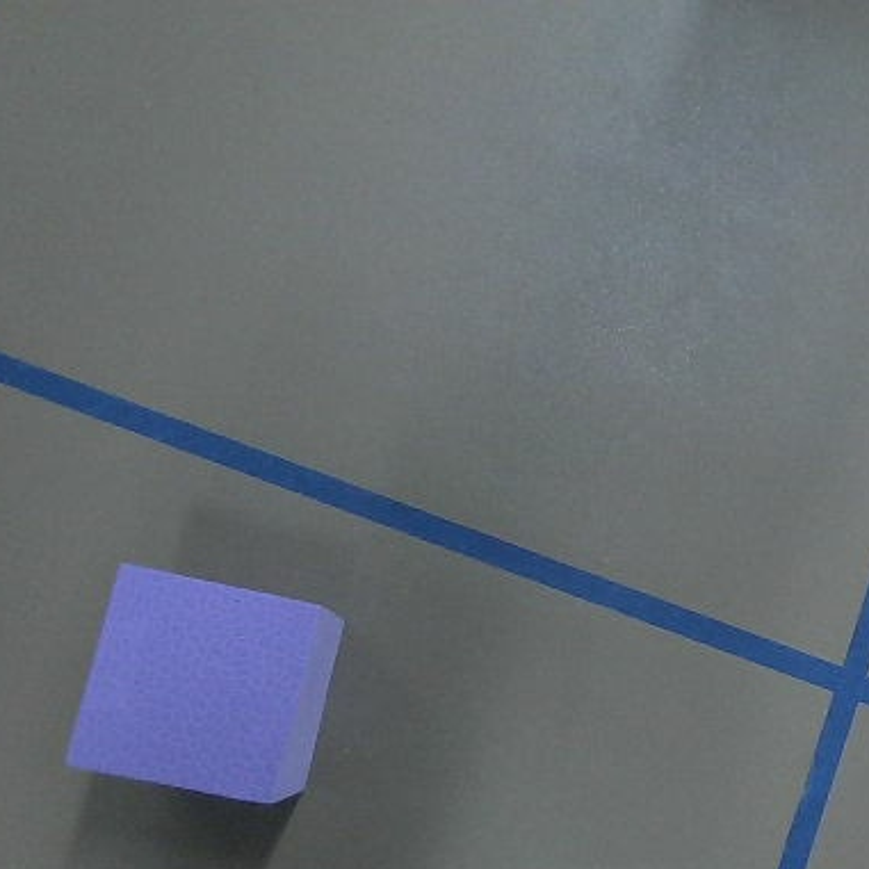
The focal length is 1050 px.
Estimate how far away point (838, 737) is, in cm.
39.4
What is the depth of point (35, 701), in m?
0.362
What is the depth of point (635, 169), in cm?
41.4
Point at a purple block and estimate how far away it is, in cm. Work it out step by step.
Position in the image: (208, 678)
Edge pixels: (184, 789), (229, 586)
Size in pixels = √((229 - 184)² + (789 - 586)²) = 208 px
True size ≈ 6.0 cm
Depth = focal length · true size / size in pixels = 1050 · 6.0 / 208 = 30.3 cm
